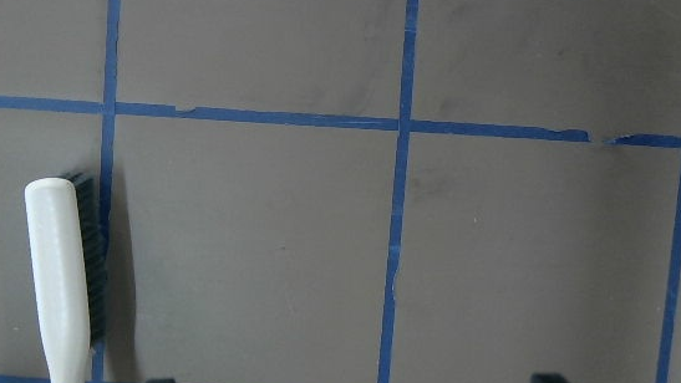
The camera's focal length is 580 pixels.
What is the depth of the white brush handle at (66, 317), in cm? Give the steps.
Real size: about 3.6 cm
Edges: (38, 320), (87, 316)
Apparent size = sqrt((87 - 38)^2 + (320 - 316)^2) = 49 px
Distance = focal length * real size / apparent size = 580 * 3.6 / 49 = 42.6 cm
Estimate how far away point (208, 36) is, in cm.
47.0
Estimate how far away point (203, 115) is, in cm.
47.5
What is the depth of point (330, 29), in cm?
46.9
